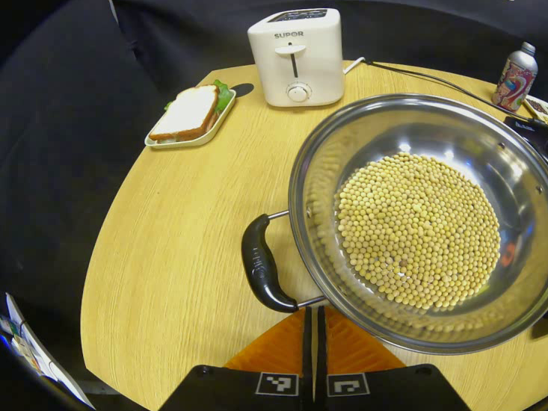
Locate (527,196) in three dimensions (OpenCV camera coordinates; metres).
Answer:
(0.257, -0.014, 0.142)

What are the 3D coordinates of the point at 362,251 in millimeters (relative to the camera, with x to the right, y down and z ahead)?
(77, 46, 195)

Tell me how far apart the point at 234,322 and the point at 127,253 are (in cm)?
17.1

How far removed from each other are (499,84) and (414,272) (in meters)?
0.442

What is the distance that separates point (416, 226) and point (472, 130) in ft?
0.464

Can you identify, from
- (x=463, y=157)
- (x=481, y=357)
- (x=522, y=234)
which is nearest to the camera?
(x=481, y=357)

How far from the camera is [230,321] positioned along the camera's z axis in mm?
195

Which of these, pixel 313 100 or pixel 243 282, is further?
pixel 313 100

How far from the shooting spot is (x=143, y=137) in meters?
0.598

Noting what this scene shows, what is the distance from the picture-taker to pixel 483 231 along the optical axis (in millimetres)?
171

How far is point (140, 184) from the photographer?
31.7 centimetres

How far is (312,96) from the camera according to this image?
0.299m

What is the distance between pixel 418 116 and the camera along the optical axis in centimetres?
20.4

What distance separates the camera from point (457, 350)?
0.302 feet

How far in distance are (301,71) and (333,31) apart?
7.5cm

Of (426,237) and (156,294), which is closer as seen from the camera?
(426,237)

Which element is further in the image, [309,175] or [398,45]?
[398,45]

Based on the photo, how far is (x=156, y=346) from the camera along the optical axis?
0.628 feet

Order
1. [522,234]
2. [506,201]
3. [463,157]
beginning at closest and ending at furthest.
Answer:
[522,234], [506,201], [463,157]

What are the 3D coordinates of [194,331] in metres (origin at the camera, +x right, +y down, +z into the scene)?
(-0.085, 0.136, 0.196)

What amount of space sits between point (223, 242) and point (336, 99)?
0.268 meters

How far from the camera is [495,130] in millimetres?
158

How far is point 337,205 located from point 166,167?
25.2 cm
